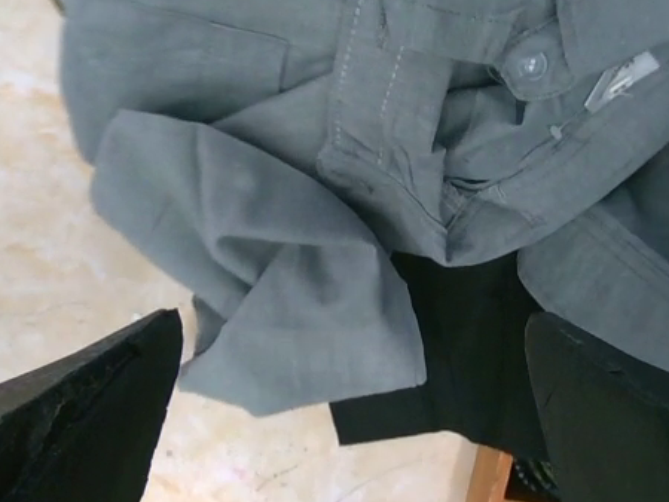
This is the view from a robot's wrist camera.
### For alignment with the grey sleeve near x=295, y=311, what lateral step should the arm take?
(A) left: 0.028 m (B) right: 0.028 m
A

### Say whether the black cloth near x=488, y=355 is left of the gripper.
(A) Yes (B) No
B

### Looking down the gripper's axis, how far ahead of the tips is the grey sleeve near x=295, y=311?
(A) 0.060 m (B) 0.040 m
A

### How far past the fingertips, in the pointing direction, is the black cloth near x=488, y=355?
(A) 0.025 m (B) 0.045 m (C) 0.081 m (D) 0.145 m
C

